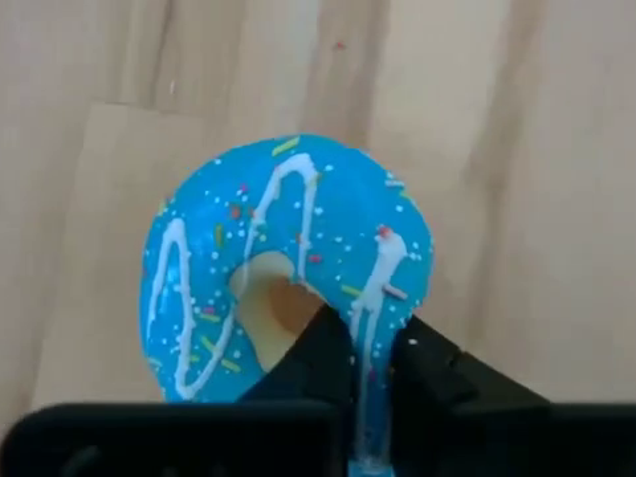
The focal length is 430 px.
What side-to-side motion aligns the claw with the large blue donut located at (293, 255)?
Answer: Left 16 mm
